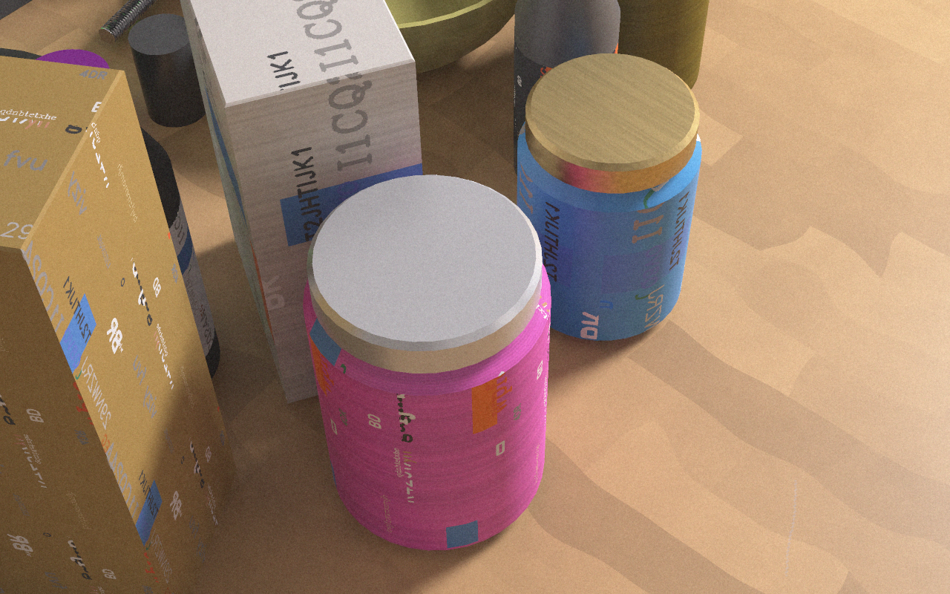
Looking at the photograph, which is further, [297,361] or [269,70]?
[297,361]

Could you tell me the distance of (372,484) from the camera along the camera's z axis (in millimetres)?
457

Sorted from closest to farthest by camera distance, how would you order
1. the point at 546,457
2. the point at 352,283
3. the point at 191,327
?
1. the point at 352,283
2. the point at 191,327
3. the point at 546,457

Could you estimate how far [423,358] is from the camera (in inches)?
15.68

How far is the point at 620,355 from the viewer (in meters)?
0.54

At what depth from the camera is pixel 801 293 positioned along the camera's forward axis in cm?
56.2

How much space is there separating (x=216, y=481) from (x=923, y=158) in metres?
0.35

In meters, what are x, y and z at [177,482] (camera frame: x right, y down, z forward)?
(-0.099, 0.062, 0.445)

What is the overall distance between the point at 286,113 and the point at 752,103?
0.964ft

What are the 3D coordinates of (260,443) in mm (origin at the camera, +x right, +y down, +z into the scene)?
(-83, 57, 518)

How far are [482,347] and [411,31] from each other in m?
0.23

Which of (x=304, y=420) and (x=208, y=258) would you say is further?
(x=208, y=258)

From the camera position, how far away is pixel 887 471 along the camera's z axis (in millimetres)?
505

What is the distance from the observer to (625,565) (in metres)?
0.48

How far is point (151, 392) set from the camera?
1.344ft

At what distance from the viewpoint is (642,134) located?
1.574ft

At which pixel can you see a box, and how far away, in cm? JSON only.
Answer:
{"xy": [300, 136], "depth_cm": 42.8}

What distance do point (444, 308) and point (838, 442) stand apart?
0.633 feet
